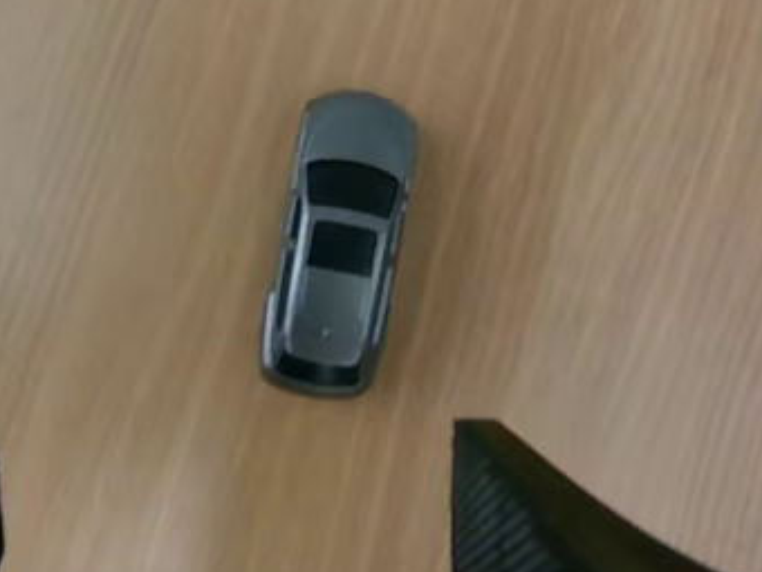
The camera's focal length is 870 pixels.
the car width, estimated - 0.024 m
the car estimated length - 0.066 m
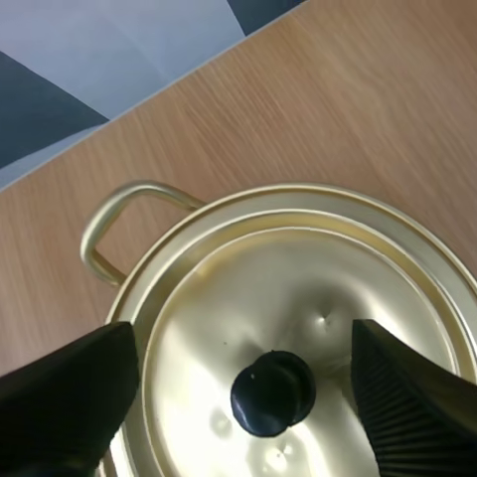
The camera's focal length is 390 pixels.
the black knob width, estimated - 0.030 m
